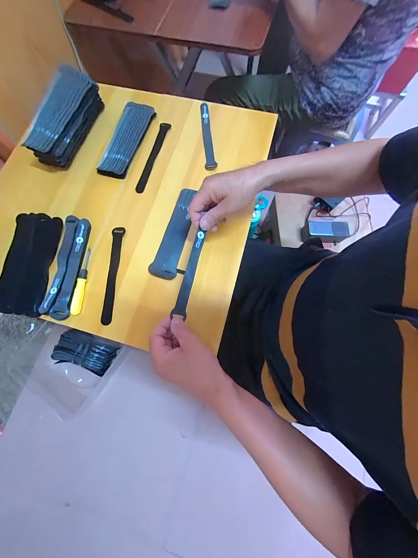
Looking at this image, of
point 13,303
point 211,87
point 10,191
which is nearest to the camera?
point 13,303

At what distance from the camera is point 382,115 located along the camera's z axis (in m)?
0.984

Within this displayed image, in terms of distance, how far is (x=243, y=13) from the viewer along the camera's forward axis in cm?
57.4

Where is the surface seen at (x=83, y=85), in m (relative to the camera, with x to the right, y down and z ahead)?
(-0.270, -0.414, 0.452)

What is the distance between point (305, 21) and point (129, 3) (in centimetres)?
51.8

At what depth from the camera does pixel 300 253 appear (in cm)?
47.8

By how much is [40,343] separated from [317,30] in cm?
126.4

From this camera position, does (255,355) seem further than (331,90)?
No

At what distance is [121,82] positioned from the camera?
2.588 ft

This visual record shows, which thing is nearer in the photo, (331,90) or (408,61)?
(331,90)

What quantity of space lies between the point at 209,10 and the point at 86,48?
15.62 inches

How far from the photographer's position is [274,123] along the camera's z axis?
530mm

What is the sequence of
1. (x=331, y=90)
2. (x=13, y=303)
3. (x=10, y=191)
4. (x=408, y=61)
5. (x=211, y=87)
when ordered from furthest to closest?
(x=408, y=61) → (x=211, y=87) → (x=331, y=90) → (x=10, y=191) → (x=13, y=303)

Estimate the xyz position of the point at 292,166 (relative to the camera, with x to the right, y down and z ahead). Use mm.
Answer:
(128, -171, 320)

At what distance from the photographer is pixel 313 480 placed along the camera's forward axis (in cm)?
24.3

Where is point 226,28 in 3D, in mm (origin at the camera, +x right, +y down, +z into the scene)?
(51, -712, 600)

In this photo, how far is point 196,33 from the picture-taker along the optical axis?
549 millimetres

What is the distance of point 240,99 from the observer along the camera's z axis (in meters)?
0.658

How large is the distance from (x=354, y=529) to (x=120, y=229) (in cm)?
54.7

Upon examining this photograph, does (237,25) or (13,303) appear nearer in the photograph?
(13,303)

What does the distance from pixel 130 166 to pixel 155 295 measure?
300 mm

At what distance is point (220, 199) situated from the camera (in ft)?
1.099

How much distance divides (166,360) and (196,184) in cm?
39.2
